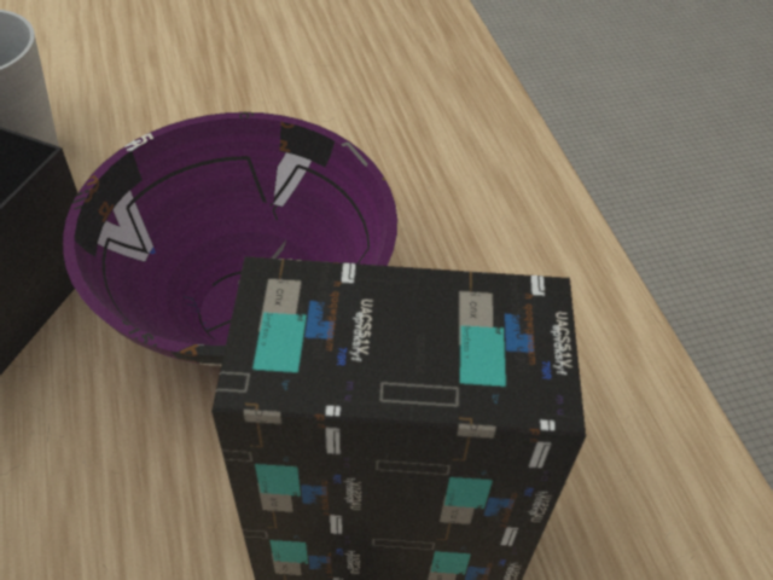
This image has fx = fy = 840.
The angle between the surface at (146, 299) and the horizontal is 52 deg.
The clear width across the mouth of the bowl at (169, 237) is 14.1 cm.
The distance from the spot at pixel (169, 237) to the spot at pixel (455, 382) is 24.6 cm.
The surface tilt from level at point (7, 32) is 85 deg.
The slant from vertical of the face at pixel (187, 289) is 42 deg.
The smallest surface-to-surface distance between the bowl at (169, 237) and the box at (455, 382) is 2.4 cm.
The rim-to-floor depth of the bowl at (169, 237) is 6.8 cm.
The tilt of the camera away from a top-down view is 39 deg.
